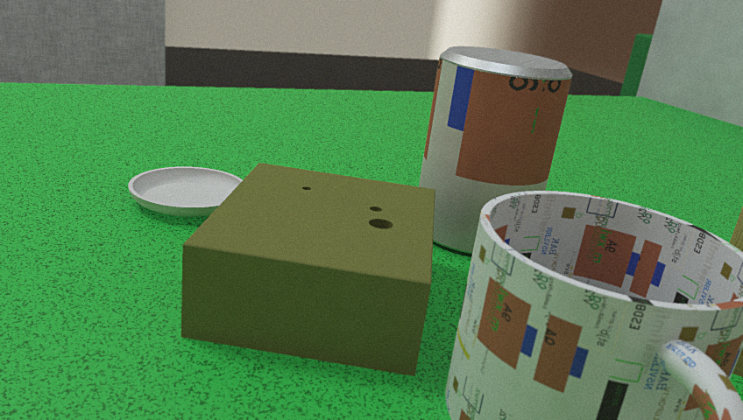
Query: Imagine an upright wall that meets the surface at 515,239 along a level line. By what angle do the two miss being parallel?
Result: Roughly 0°.
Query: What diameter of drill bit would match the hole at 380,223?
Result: Roughly 0.011 meters.
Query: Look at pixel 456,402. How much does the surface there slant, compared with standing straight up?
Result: Roughly 0°.
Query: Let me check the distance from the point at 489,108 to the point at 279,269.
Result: Roughly 0.152 meters.
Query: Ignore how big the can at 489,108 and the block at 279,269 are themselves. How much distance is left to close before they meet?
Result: Roughly 0.018 meters.
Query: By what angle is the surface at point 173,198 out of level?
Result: Roughly 0°.
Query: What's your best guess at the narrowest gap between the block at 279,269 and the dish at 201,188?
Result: Roughly 0.023 meters.
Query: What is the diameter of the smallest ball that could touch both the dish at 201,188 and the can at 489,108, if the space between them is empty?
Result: Roughly 0.103 meters.
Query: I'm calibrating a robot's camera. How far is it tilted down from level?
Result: Roughly 22°.
